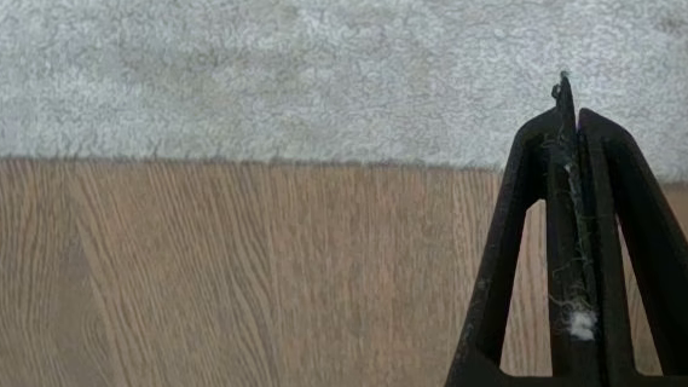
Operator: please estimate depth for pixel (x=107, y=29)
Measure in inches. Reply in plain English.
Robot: The camera sees pixel (x=107, y=29) at a depth of 19.6 inches.
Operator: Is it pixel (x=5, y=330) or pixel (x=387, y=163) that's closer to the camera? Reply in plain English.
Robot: Of pixel (x=5, y=330) and pixel (x=387, y=163), the one in front from the camera's view is pixel (x=387, y=163).
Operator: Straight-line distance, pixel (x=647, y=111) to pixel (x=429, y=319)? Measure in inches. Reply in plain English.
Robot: From pixel (x=647, y=111) to pixel (x=429, y=319) it is 8.5 inches.
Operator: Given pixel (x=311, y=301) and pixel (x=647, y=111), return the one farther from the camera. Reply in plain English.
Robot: Given pixel (x=311, y=301) and pixel (x=647, y=111), the farther one from the lens is pixel (x=311, y=301).
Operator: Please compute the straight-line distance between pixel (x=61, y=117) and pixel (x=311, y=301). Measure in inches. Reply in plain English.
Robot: A straight line from pixel (x=61, y=117) to pixel (x=311, y=301) would be 7.9 inches long.
